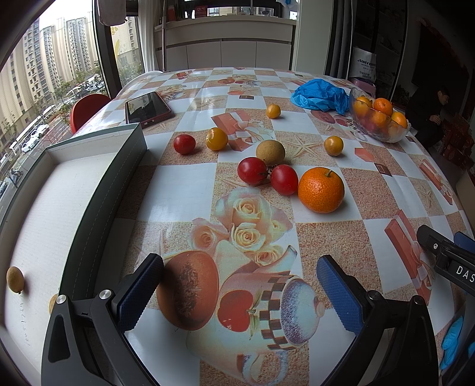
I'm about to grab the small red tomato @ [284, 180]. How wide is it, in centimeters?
2.3 cm
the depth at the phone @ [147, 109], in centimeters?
25.9 cm
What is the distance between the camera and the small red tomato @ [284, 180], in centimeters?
14.2 cm
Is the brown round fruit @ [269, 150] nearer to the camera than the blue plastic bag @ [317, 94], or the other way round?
the brown round fruit
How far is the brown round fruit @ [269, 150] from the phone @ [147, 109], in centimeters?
24.1 cm
